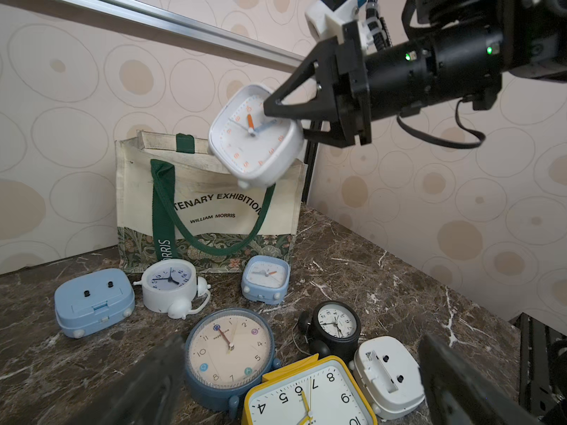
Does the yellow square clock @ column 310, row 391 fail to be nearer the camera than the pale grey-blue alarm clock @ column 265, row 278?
no
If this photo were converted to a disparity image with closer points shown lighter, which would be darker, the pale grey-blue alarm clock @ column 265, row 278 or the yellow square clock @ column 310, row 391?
the pale grey-blue alarm clock
